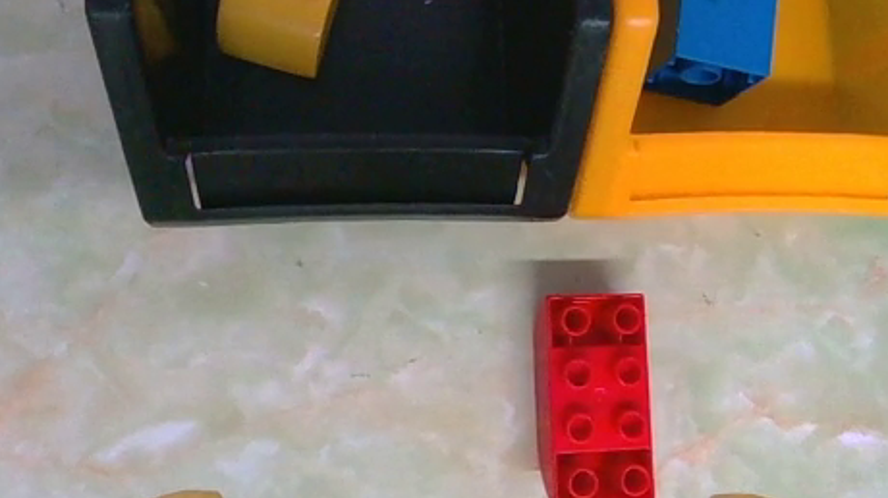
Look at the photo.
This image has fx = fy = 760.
- Suppose the red Lego brick at pixel (595, 429) moved straight down the image without any sideways drift. Would it end up in the right half of the frame?
a. no
b. yes
- b.
- Would pulling the red Lego brick at pixel (595, 429) to the left bring it closer to the centre of the photo?
a. yes
b. no
- a.
